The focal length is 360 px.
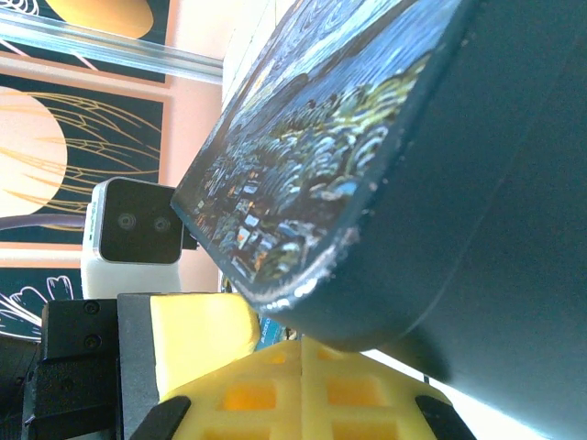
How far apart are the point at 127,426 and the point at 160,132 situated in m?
0.700

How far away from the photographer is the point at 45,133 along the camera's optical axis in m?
0.657

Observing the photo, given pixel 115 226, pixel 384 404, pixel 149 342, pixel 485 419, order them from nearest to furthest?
pixel 384 404 → pixel 149 342 → pixel 485 419 → pixel 115 226

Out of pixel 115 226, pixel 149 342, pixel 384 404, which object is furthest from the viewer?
pixel 115 226

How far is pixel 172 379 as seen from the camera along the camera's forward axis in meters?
0.110

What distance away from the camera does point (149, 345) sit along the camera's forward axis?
119mm

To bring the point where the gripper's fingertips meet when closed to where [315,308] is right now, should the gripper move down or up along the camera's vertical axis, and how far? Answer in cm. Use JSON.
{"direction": "up", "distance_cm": 2.3}

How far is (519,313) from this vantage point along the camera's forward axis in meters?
0.063

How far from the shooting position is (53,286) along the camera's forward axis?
61.8 cm

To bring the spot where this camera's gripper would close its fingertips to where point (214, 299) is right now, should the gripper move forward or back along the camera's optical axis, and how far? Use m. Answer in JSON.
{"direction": "forward", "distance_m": 0.026}

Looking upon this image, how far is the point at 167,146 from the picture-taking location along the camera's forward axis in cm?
73.7

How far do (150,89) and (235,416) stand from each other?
2.650ft

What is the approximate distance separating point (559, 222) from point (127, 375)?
0.137 m

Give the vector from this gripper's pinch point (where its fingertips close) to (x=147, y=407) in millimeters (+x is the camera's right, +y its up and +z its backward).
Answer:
(-49, -25, -23)

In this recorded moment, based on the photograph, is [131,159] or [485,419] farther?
[131,159]

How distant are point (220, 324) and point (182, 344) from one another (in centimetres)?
1.3

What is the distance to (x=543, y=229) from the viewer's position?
0.197 feet

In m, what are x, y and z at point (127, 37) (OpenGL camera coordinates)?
(-0.330, 0.371, -0.712)

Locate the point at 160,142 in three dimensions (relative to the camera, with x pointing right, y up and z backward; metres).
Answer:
(-0.269, 0.166, -0.735)

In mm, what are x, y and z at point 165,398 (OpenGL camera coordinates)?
(-23, -31, -64)

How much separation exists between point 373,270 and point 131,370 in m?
0.114

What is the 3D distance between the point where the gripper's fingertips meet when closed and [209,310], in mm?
39

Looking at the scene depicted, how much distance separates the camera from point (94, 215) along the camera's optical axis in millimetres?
174

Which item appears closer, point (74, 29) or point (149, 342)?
point (149, 342)

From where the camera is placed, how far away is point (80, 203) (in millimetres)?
658

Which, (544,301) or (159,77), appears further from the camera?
(159,77)
